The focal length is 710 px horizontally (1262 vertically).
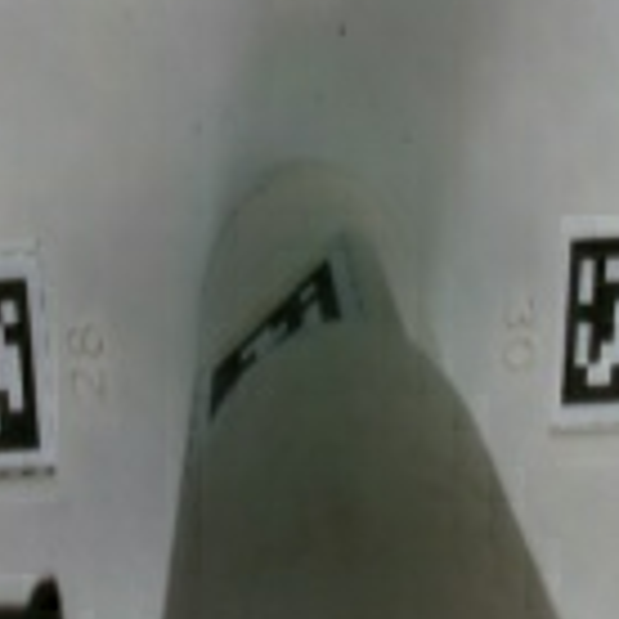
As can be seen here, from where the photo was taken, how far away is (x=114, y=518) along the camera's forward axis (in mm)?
141

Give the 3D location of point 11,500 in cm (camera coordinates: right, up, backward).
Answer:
(-5.8, -2.1, -13.8)

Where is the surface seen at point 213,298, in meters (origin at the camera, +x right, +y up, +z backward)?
(-0.017, 0.001, -0.128)

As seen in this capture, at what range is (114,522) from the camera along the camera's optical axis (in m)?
0.14

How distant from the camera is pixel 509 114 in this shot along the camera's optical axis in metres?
0.13

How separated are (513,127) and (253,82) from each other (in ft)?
0.16

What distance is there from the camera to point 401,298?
0.449ft

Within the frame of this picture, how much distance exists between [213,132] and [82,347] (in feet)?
0.11

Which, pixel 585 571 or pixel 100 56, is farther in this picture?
pixel 585 571

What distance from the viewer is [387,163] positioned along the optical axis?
5.17 inches

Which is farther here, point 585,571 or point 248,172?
point 585,571

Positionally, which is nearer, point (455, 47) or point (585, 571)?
point (455, 47)

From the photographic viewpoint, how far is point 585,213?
0.14 m

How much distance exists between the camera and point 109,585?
5.65 inches

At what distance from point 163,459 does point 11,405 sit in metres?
0.03

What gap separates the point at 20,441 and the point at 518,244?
9.8cm

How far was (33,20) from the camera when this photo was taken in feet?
0.40

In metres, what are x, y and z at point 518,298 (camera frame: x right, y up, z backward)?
(0.041, 0.001, -0.138)

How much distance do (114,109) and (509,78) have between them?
0.07 m

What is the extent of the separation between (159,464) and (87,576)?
20mm

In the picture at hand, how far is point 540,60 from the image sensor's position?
13.0cm
